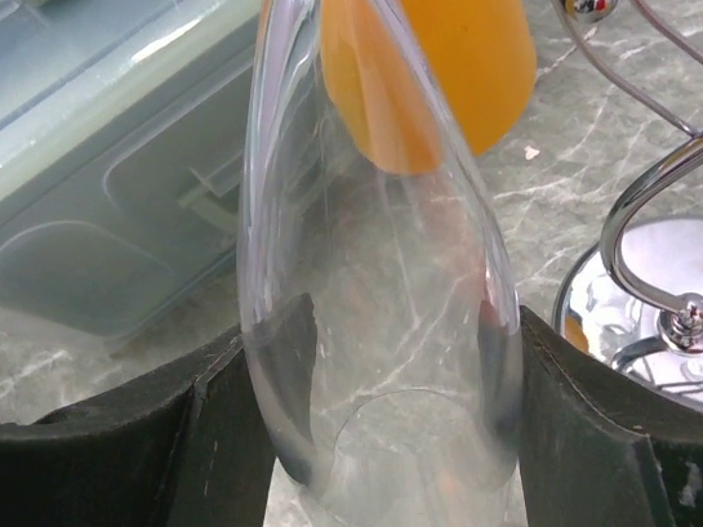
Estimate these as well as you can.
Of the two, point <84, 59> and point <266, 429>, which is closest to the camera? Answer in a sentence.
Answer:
Depth-wise, of point <84, 59> and point <266, 429>, the nearer is point <266, 429>.
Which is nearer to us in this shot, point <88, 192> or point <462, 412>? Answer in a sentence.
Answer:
Of point <462, 412> and point <88, 192>, the one nearer the lens is point <462, 412>.
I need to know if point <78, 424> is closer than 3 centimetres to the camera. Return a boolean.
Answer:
False
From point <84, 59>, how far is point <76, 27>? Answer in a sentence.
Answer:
As the crow flies, point <84, 59> to point <76, 27> is 1.7 centimetres.
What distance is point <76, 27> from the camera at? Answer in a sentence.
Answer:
Point <76, 27> has a depth from the camera of 33.0 centimetres.
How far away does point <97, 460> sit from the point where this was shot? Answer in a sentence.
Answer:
As far as I can tell, point <97, 460> is 6.6 centimetres from the camera.
